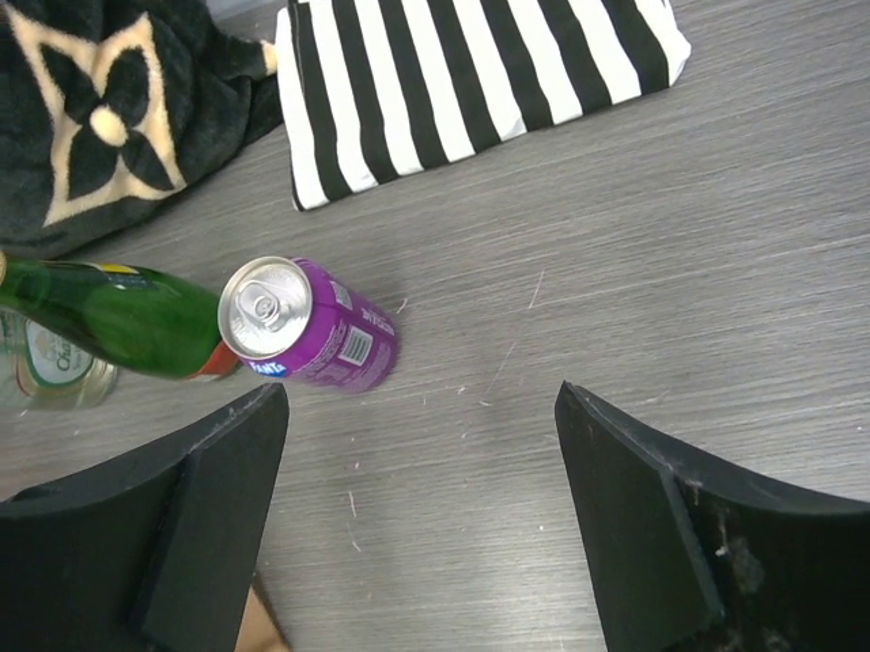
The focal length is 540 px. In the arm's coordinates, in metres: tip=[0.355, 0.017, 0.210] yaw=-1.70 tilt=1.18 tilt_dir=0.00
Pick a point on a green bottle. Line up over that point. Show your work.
Green bottle: pixel (150, 322)
Going straight down, the gripper lands at: (514, 446)
Gap right in the picture ≈ -0.198 m
Gap up in the picture ≈ 0.067 m
Picture right, in the arm's axes = (cos(yaw), sin(yaw)) = (cos(-1.70), sin(-1.70)) = (-0.129, -0.992)
Picture up, in the arm's axes = (-sin(yaw), cos(yaw)) = (0.992, -0.129)
Move = gap right × picture right + gap up × picture up = -0.198 × (-0.129, -0.992) + 0.067 × (0.992, -0.129) = (0.092, 0.188) m
Target = tip + move = (0.355, 0.017) + (0.092, 0.188) = (0.447, 0.205) m
Length of the move = √(0.092² + 0.188²) = 0.209 m
Already lined up (within 0.02 m)? 0.209 ≥ 0.02, so no
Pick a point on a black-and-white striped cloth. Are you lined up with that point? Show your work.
Black-and-white striped cloth: pixel (400, 87)
Going straight down, the gripper lands at: (514, 446)
Gap right in the picture ≈ -0.072 m
Gap up in the picture ≈ 0.264 m
Picture right, in the arm's axes = (cos(yaw), sin(yaw)) = (cos(-1.70), sin(-1.70)) = (-0.129, -0.992)
Picture up, in the arm's axes = (-sin(yaw), cos(yaw)) = (0.992, -0.129)
Move = gap right × picture right + gap up × picture up = -0.072 × (-0.129, -0.992) + 0.264 × (0.992, -0.129) = (0.271, 0.037) m
Target = tip + move = (0.355, 0.017) + (0.271, 0.037) = (0.626, 0.054) m
Length of the move = √(0.271² + 0.037²) = 0.274 m
Lined up (within 0.02 m)? 0.274 ≥ 0.02, so no
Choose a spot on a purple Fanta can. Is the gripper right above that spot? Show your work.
Purple Fanta can: pixel (291, 319)
Going straight down, the gripper lands at: (514, 446)
Gap right in the picture ≈ -0.093 m
Gap up in the picture ≈ 0.054 m
Picture right, in the arm's axes = (cos(yaw), sin(yaw)) = (cos(-1.70), sin(-1.70)) = (-0.129, -0.992)
Picture up, in the arm's axes = (-sin(yaw), cos(yaw)) = (0.992, -0.129)
Move = gap right × picture right + gap up × picture up = -0.093 × (-0.129, -0.992) + 0.054 × (0.992, -0.129) = (0.066, 0.085) m
Target = tip + move = (0.355, 0.017) + (0.066, 0.085) = (0.421, 0.102) m
Length of the move = √(0.066² + 0.085²) = 0.108 m
Lined up (within 0.02 m)? 0.108 ≥ 0.02, so no
